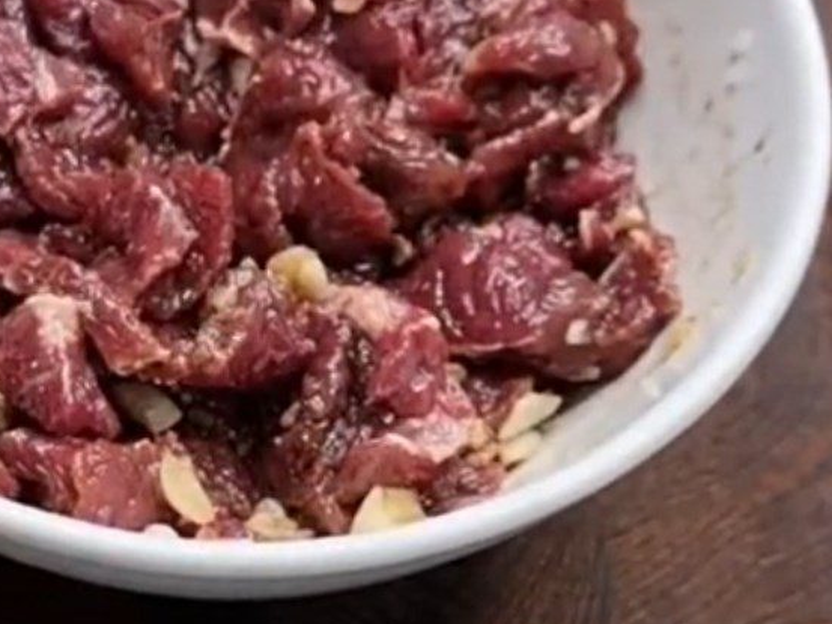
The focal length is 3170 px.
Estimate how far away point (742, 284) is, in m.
0.52
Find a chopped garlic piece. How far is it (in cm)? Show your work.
Position in the image: (387, 510)
Edge pixels: (352, 521), (419, 501)
Size in pixels = √((419 - 352)² + (521 - 501)²) = 70 px
Actual size ≈ 1.1 cm
Distance = focal length × actual size / size in pixels = 3170 × 1.1 / 70 = 49.8 cm
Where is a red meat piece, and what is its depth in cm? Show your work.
Position in the image: (316, 433)
Edge pixels: (306, 521), (334, 319)
Size in pixels = √((334 - 306)² + (521 - 319)²) = 204 px
Actual size ≈ 3.3 cm
Distance = focal length × actual size / size in pixels = 3170 × 3.3 / 204 = 51.3 cm
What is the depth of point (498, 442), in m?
0.52
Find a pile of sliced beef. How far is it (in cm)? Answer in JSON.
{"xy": [220, 187], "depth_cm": 52.5}
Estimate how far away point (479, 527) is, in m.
0.47
